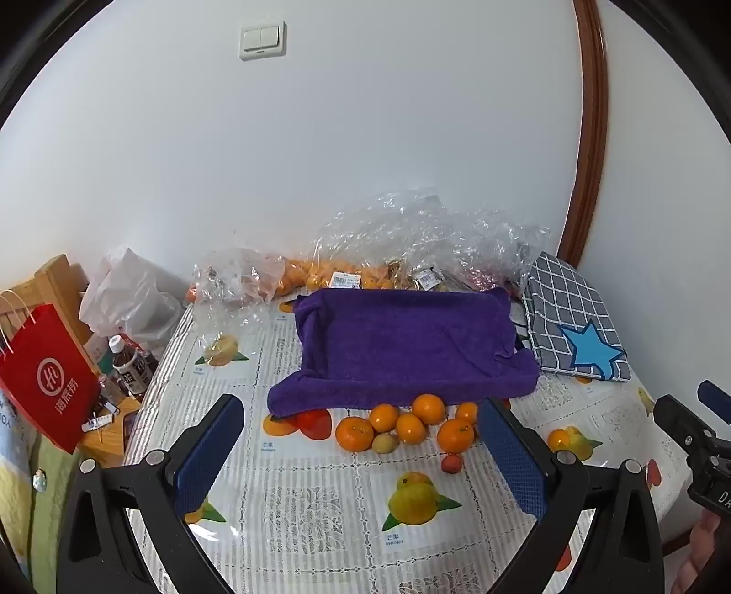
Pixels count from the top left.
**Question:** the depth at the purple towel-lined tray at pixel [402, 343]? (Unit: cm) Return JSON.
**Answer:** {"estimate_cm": 43.4}

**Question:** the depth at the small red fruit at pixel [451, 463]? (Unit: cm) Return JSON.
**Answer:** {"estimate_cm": 26.5}

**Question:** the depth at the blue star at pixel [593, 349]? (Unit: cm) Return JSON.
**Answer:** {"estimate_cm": 39.2}

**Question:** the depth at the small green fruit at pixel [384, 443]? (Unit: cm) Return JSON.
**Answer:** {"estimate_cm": 28.6}

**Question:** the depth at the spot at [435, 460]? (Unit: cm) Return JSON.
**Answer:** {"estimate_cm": 28.4}

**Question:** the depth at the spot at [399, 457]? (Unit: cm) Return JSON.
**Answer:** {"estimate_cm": 28.9}

